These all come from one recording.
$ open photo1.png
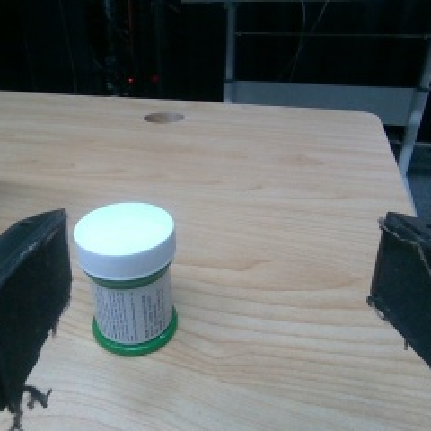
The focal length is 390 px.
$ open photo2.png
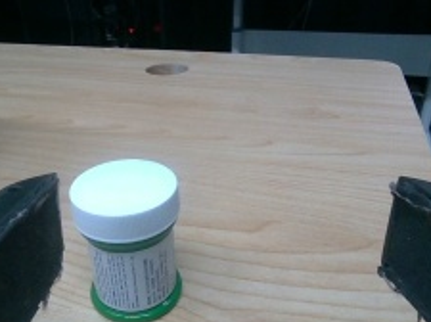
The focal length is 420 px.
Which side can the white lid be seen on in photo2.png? left
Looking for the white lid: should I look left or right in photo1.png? left
